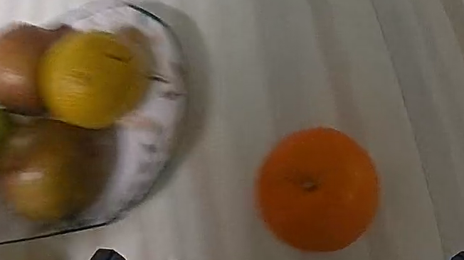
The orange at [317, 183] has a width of 6.0cm.
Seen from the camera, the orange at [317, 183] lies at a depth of 20.3cm.
